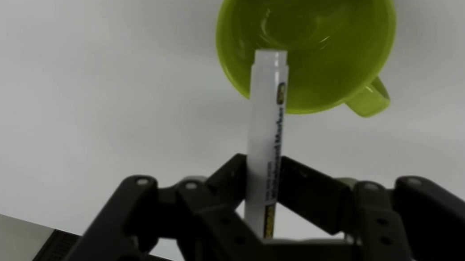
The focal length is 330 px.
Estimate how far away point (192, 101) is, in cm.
31.2
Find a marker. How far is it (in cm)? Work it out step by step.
Position in the image: (265, 144)
Endpoints: (247, 142), (281, 144)
Apparent size = √((281 - 247)² + (144 - 142)²) = 34 px
True size ≈ 1.5 cm
Depth = focal length · true size / apparent size = 330 · 1.5 / 34 = 14.6 cm
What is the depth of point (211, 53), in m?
0.280
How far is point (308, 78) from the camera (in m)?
0.213
